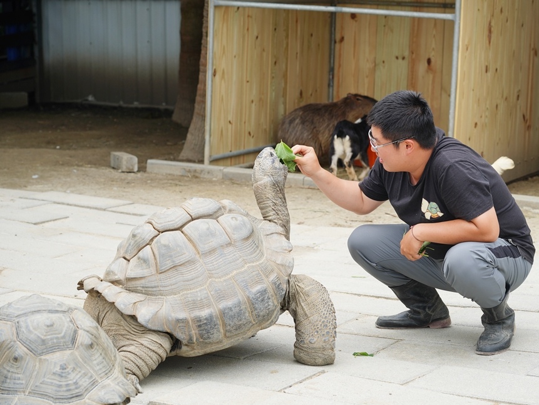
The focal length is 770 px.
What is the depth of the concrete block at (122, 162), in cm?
907.8
